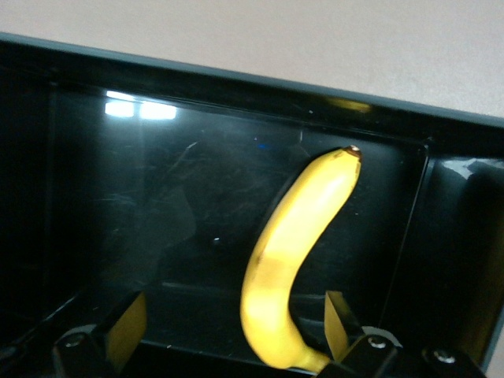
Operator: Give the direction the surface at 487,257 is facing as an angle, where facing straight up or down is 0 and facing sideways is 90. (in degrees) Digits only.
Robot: 84
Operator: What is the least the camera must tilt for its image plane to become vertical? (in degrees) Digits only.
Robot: 80
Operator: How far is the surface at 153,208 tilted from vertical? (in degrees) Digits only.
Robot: 89
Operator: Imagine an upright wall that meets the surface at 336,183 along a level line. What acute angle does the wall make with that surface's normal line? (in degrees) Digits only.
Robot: 7
